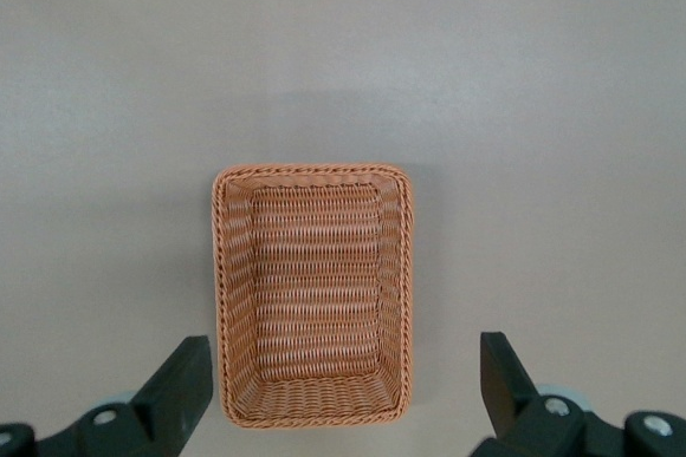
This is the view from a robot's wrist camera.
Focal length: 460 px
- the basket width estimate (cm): 24.2
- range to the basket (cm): 62.3
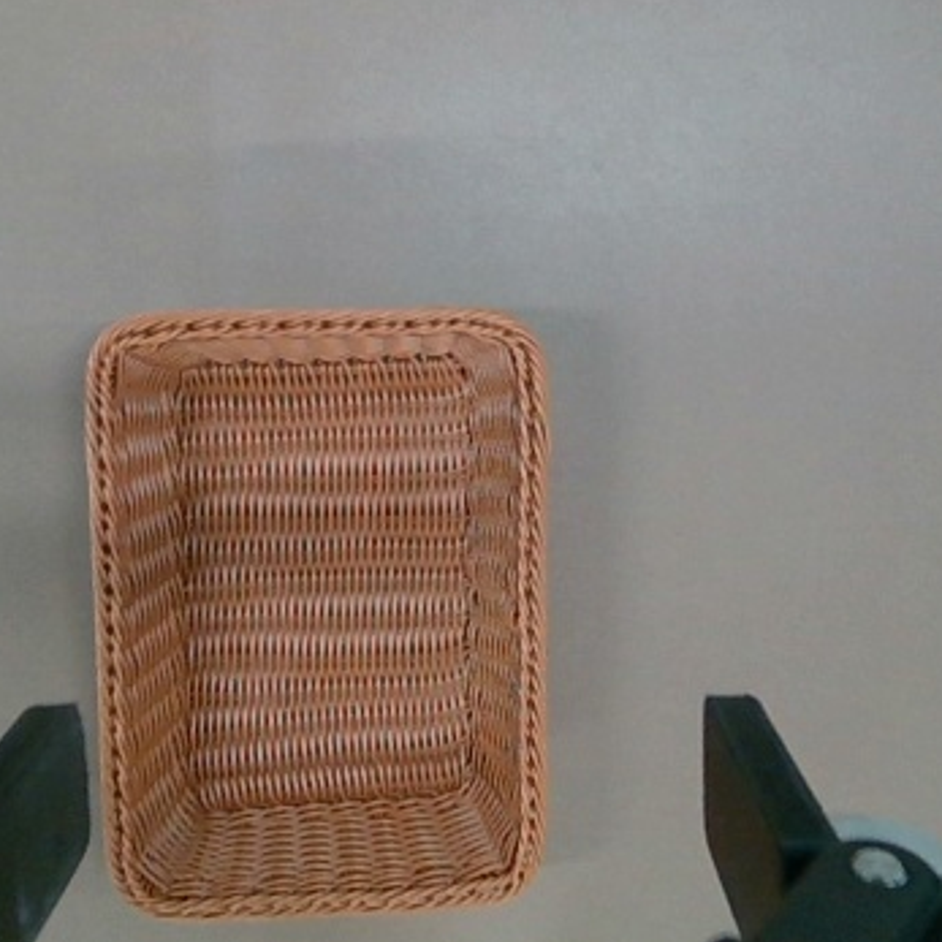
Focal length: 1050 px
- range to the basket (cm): 62.3
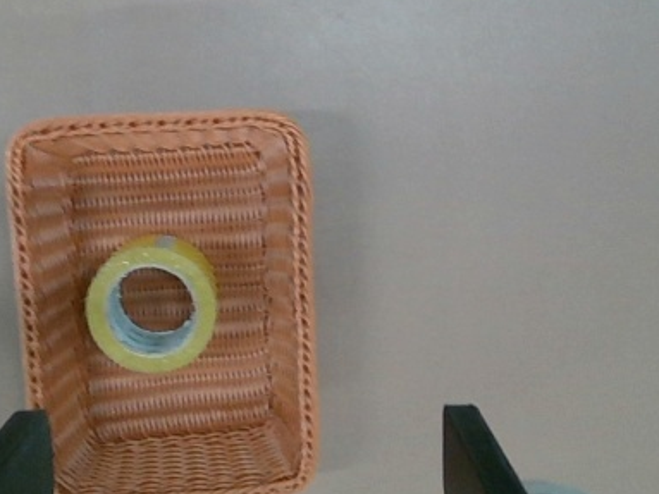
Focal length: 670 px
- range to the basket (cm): 63.7
